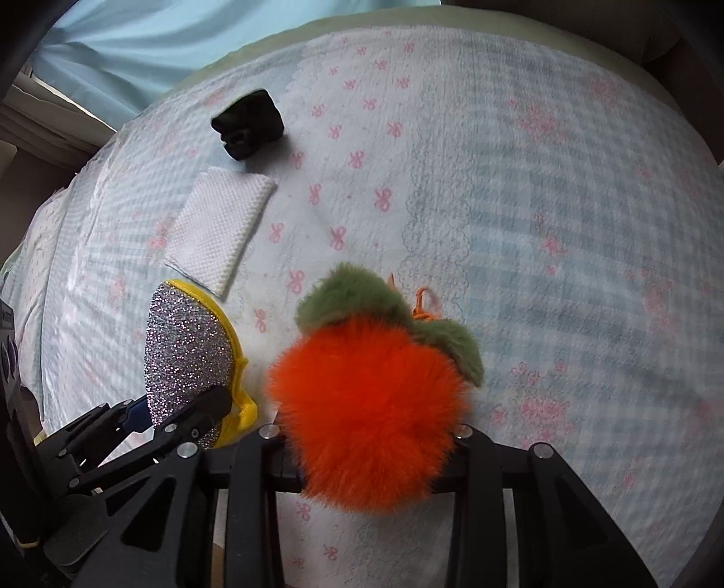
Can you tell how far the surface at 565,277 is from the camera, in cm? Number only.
12.7
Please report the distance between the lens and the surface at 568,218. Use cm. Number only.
13.0
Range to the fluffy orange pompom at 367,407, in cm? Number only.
7.2
